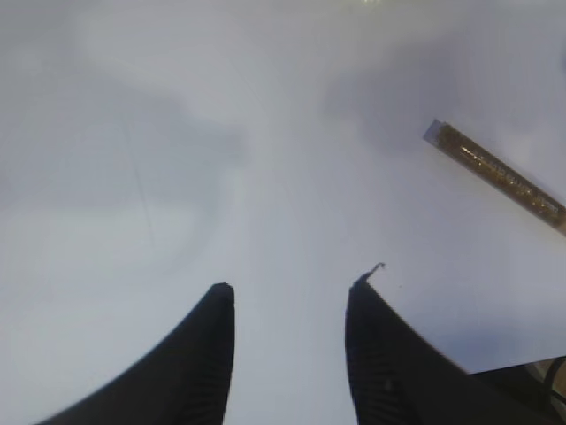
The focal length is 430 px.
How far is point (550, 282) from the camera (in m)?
0.288
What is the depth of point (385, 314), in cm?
9.8
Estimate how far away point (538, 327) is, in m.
0.290
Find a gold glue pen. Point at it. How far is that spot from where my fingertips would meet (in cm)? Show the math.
Where the fingertips would meet: at (291, 312), depth ≈ 12.0 cm
Gold glue pen: at (461, 148), depth ≈ 26.3 cm
Forward = object depth - fingertip depth = 26.3 - 12.0 = 14.3 cm
Right of the fingertips ≈ 10.4 cm
Down from the fingertips ≈ -6.2 cm
Total distance = √(forward² + right² + down²) = √(14.3² + 10.4² + (-6.2)²) = 18.7 cm
